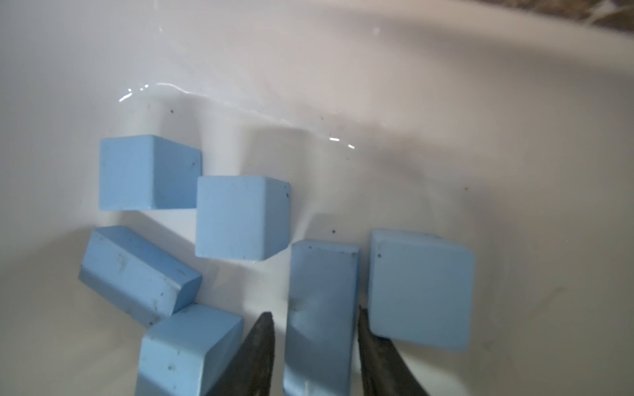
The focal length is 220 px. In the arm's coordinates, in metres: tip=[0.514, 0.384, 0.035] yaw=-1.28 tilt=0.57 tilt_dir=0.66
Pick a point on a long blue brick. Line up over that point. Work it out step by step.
Long blue brick: pixel (321, 292)
Going straight down, the gripper lands at: (317, 323)
Error right in the image: about 0.002 m
Error up in the image: about 0.013 m
Image right, in the arm's axes = (cos(yaw), sin(yaw)) = (cos(-1.28), sin(-1.28)) = (0.287, -0.958)
Image up, in the arm's axes = (-sin(yaw), cos(yaw)) = (0.958, 0.287)
Move = error right * image right + error up * image up = 0.002 * (0.287, -0.958) + 0.013 * (0.958, 0.287) = (0.013, 0.002) m
Target = tip + move = (0.514, 0.384) + (0.013, 0.002) = (0.527, 0.386) m
Length of the move = sqrt(0.013^2 + 0.002^2) = 0.013 m
Already lined up (within 0.02 m)? 0.013 < 0.02, so yes
